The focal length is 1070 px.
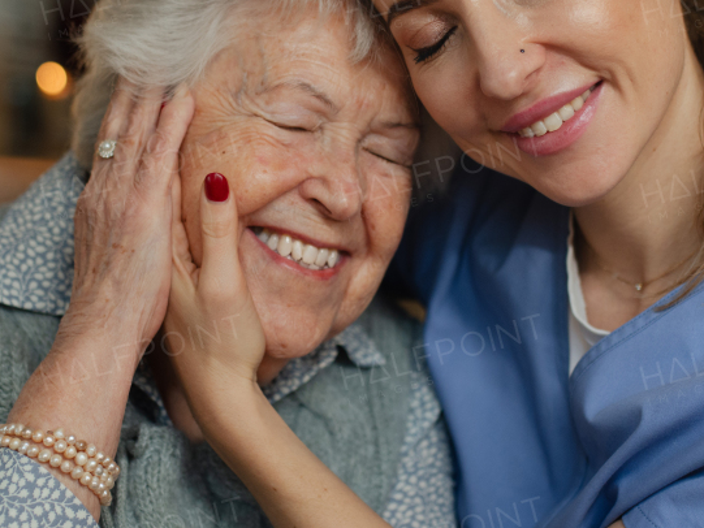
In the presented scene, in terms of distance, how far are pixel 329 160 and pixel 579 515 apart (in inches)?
18.3

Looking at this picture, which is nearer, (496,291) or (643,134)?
(643,134)

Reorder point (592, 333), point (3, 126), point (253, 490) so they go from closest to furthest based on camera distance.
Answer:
1. point (253, 490)
2. point (592, 333)
3. point (3, 126)

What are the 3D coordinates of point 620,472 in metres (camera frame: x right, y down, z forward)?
(0.27, 0.21, 1.08)

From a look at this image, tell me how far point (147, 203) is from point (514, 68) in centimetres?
40

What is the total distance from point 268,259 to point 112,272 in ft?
0.60

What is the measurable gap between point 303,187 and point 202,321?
191 mm

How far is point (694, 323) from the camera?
1.10 meters

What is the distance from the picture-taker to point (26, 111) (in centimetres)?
563

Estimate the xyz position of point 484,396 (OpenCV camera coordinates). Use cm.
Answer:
(17, 17, 134)

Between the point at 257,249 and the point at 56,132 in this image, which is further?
the point at 56,132

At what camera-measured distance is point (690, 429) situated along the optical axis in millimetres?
1030

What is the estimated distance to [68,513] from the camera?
2.97 feet

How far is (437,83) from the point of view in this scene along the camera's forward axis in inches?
45.7

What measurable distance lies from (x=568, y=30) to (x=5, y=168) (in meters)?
0.83

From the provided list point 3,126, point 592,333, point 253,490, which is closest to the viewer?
point 253,490

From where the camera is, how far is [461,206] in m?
1.48

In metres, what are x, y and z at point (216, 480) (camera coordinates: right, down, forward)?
(-0.15, 0.25, 1.20)

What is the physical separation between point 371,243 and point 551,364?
0.87 feet

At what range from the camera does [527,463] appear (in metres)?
1.28

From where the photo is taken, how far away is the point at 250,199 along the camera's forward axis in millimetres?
1135

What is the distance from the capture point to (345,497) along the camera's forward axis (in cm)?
102

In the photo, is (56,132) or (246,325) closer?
(246,325)
